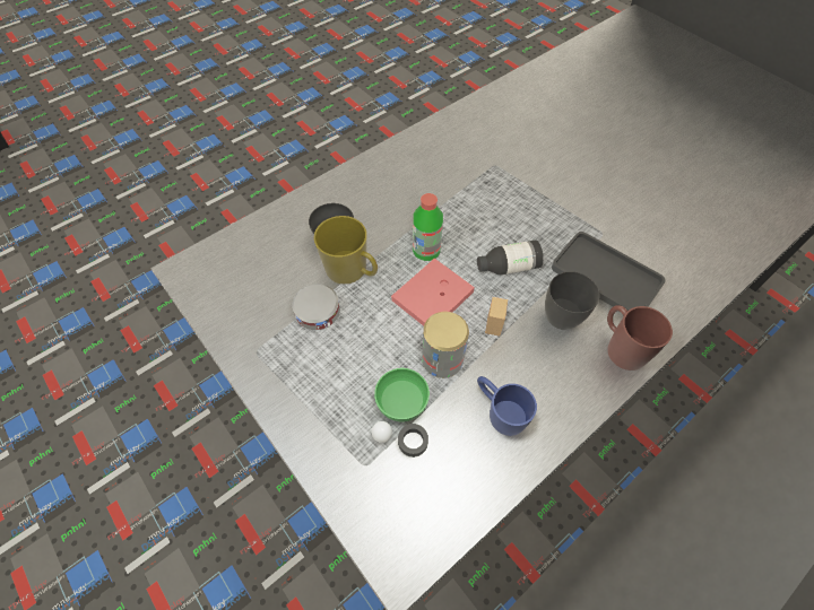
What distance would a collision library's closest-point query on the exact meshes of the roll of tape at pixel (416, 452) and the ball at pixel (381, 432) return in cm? 1.1
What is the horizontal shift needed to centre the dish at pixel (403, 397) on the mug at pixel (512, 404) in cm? 18.1
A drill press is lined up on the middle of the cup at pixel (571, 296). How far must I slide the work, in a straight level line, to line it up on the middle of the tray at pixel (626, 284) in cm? 13.7
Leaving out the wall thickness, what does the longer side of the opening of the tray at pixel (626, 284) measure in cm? 18.2
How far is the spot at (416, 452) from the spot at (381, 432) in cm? 6.4
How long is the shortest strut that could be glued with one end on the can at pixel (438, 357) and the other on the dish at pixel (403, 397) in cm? 2.2
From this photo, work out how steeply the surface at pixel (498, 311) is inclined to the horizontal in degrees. 2
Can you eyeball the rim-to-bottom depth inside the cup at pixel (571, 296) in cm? 7.3
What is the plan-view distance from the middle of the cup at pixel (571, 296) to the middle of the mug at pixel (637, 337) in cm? 13.0
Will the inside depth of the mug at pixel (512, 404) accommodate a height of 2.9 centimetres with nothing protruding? yes
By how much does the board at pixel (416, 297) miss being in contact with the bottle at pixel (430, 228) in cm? 0.8
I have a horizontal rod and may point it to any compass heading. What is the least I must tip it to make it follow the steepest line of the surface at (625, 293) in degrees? 0
